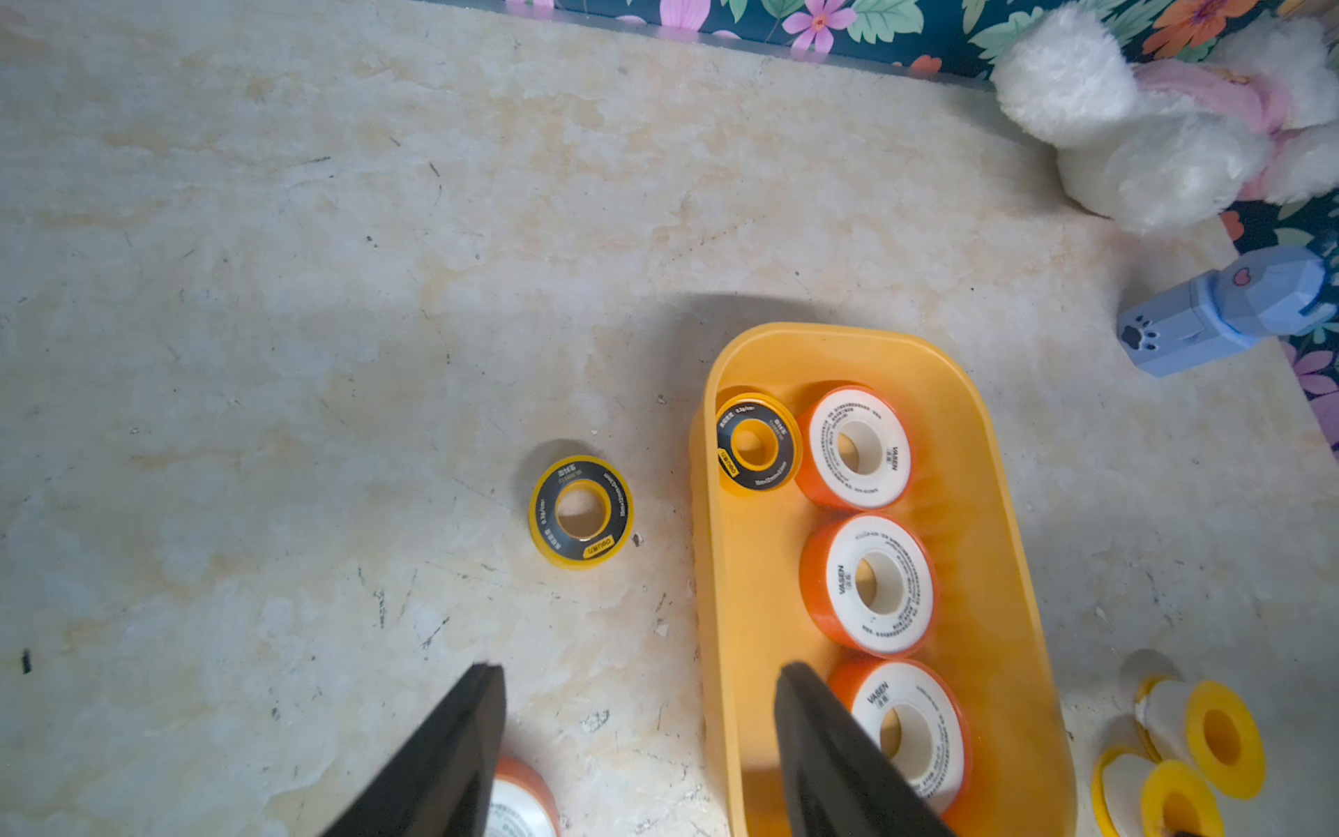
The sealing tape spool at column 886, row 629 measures 3 inches across.
